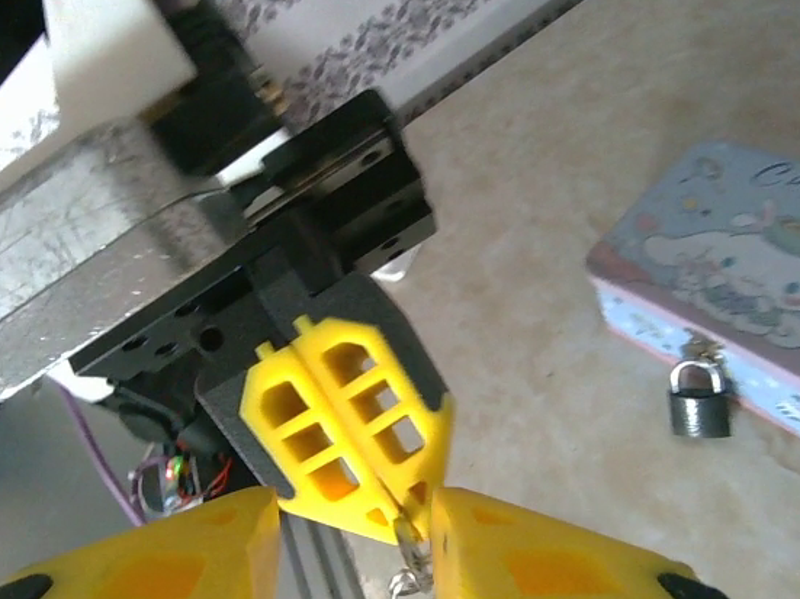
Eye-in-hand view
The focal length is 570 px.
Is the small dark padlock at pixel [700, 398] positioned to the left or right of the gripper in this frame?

right

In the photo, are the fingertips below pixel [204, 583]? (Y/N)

N

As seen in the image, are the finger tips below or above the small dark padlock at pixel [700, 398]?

below

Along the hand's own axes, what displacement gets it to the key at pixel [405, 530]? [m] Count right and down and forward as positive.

(0.012, 0.040, 0.031)

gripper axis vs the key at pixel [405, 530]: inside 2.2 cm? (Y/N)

N

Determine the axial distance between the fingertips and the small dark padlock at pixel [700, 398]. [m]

0.207

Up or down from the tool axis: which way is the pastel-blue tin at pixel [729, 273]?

down

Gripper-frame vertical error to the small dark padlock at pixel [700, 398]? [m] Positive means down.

0.130

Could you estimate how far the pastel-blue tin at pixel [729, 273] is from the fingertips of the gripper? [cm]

32.0

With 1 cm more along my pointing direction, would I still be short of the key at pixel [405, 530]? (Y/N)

Y

